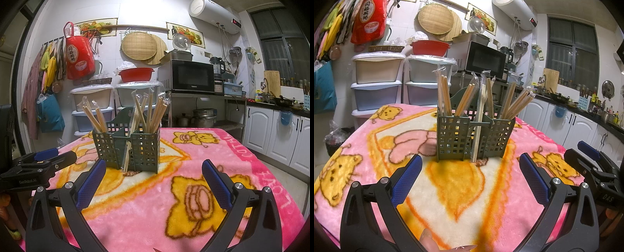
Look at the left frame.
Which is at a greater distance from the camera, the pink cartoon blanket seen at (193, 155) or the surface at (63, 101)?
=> My answer is the surface at (63, 101).
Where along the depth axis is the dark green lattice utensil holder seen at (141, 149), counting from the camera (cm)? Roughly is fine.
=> 28 cm from the camera.
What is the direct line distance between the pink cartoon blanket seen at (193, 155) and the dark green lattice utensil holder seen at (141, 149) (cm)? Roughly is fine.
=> Straight line: 18 cm.
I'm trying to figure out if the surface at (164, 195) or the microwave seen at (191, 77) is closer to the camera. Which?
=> The surface at (164, 195) is nearer the lens.
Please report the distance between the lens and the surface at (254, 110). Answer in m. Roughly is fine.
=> Roughly 1.10 m from the viewpoint.
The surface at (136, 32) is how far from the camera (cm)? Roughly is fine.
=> The depth is 99 cm.
